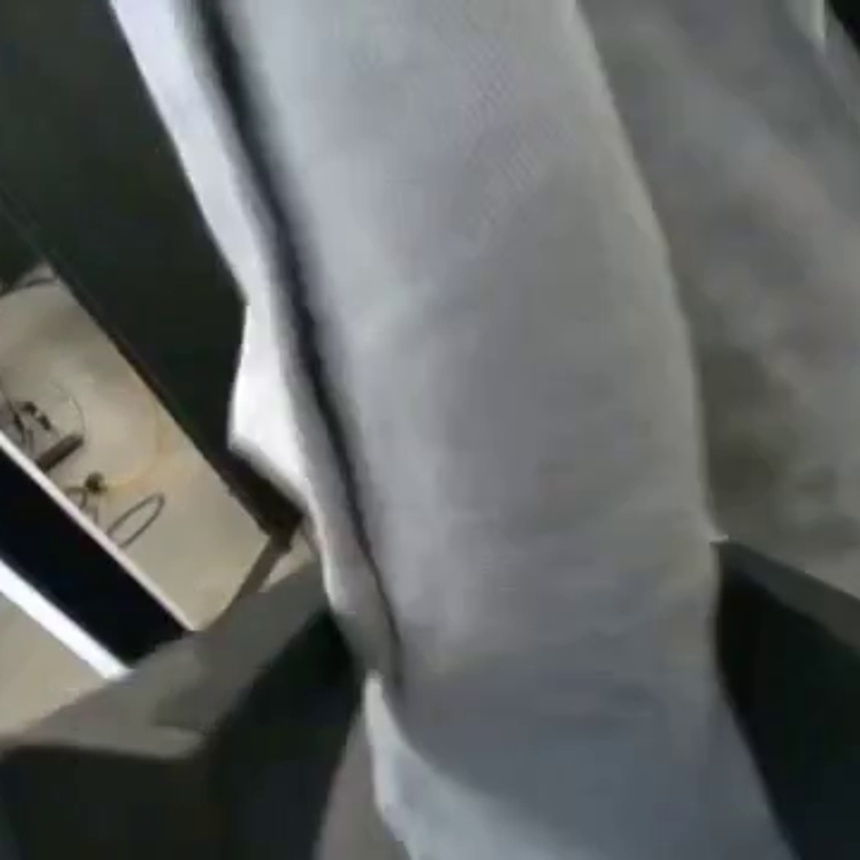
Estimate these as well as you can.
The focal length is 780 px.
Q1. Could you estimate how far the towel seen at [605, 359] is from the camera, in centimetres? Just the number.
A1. 7.9

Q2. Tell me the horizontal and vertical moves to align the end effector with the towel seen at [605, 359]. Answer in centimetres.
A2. right 0.4, up 3.6

